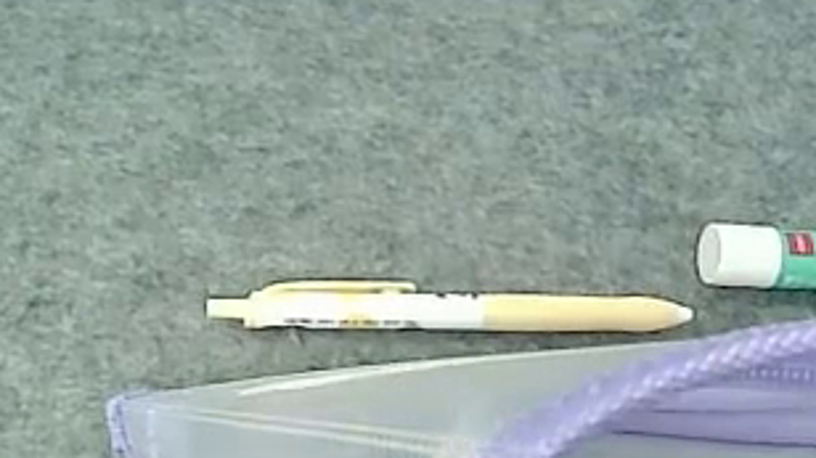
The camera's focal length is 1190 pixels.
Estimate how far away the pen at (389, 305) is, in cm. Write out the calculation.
Actual span ≈ 14.5 cm
Opposite edges: (207, 302), (690, 310)
Span in pixels = √((690 − 207)² + (310 − 302)²) = 483 px
Distance from the camera = focal length × actual span ÷ span in pixels = 1190 × 14.5 ÷ 483 = 35.7 cm
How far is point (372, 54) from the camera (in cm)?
39.5
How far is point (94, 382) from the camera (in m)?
0.32
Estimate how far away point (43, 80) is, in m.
0.36
